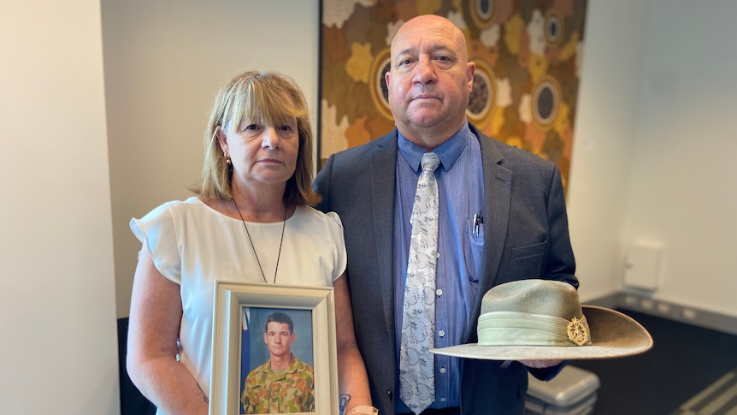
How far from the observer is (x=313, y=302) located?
114 cm

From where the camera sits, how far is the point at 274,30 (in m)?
2.38

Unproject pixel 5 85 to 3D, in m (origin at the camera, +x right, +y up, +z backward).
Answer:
(-0.98, 0.33, -1.37)

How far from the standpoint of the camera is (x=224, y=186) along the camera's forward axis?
1.28 m

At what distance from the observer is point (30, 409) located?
1.49 m

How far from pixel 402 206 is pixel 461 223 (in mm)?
176

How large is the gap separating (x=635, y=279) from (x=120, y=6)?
15.8ft

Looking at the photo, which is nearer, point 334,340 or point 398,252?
point 334,340

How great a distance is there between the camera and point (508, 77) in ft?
12.1

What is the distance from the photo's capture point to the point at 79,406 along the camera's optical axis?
1595 millimetres

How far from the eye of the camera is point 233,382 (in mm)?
1046

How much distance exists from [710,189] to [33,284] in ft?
16.4

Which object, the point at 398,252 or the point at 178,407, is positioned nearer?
the point at 178,407

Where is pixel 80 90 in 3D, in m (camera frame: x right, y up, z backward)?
(-0.86, 0.35, -1.51)

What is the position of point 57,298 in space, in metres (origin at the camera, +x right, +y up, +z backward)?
(-0.93, -0.27, -1.51)

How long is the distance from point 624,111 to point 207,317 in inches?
183

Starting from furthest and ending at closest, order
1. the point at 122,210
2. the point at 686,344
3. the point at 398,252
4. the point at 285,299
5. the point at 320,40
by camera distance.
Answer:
1. the point at 686,344
2. the point at 320,40
3. the point at 122,210
4. the point at 398,252
5. the point at 285,299

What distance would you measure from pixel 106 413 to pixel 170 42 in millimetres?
1417

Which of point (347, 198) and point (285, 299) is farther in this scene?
point (347, 198)

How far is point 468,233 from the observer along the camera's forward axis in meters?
1.44

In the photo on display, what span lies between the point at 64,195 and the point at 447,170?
3.74 ft

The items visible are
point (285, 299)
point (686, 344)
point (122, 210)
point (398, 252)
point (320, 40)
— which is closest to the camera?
point (285, 299)

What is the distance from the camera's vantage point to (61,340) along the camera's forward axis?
1.53 m
